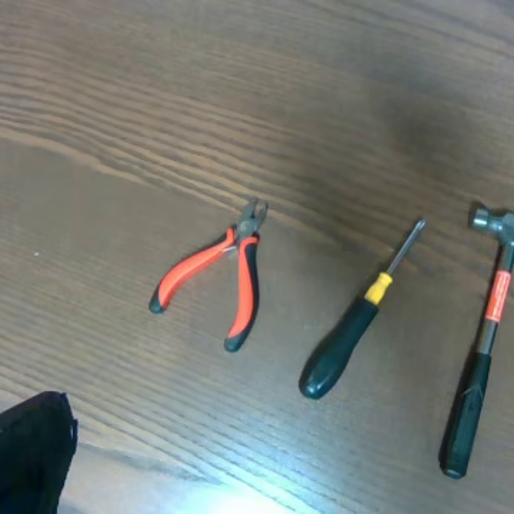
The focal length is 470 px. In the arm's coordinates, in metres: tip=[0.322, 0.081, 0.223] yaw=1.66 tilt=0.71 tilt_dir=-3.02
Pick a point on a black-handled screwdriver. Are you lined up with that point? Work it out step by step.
Black-handled screwdriver: at (327, 363)
Where the gripper would land, going straight down: (308, 392)
Offset right in the picture ≈ 0.013 m
Offset up in the picture ≈ 0.019 m
Picture right, in the arm's axes = (cos(yaw), sin(yaw)) = (cos(1.66), sin(1.66)) = (-0.089, 0.996)
Picture up, in the arm's axes = (-sin(yaw), cos(yaw)) = (-0.996, -0.089)
Move = offset right × picture right + offset up × picture up = 0.013 × (-0.089, 0.996) + 0.019 × (-0.996, -0.089) = (-0.020, 0.011) m
Goal = tip + move = (0.322, 0.081) + (-0.020, 0.011) = (0.302, 0.092) m
Length of the move = √((-0.020)² + 0.011²) = 0.023 m
Lined up (within 0.02 m)? 0.023 ≥ 0.02, so no
